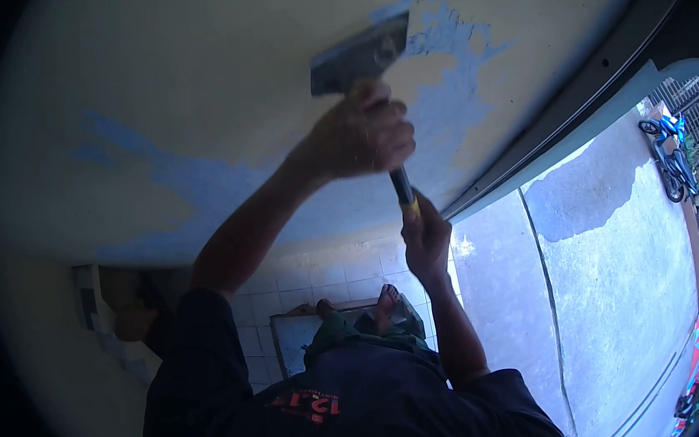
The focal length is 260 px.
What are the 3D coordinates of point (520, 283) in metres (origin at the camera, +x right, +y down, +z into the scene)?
(1.685, 0.689, 2.103)

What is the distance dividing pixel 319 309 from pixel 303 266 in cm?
83.7

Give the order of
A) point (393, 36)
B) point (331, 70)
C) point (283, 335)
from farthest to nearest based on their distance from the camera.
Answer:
point (283, 335) → point (331, 70) → point (393, 36)

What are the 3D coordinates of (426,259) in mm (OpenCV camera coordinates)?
(104, 57, 337)

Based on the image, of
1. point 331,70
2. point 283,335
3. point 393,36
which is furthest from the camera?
point 283,335

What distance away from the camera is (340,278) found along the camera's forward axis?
2.196 m

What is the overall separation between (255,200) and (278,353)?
1.557m

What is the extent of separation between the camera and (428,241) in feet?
1.074

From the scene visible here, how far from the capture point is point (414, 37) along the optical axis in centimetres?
19.6

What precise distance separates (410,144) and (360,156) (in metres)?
0.053

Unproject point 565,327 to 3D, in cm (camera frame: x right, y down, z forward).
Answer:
(260.9, 143.9, 212.2)

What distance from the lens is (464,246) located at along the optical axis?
86.66 inches

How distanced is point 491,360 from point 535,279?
3.191ft

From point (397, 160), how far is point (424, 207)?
104mm

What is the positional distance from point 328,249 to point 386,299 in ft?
2.881

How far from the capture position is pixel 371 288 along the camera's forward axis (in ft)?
6.685

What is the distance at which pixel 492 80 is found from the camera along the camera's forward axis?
27.2cm

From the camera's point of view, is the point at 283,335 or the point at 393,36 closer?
the point at 393,36

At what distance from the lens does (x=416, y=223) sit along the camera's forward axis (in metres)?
0.312

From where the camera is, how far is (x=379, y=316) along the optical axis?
1.286 metres

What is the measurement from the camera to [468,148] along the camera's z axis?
0.502 metres
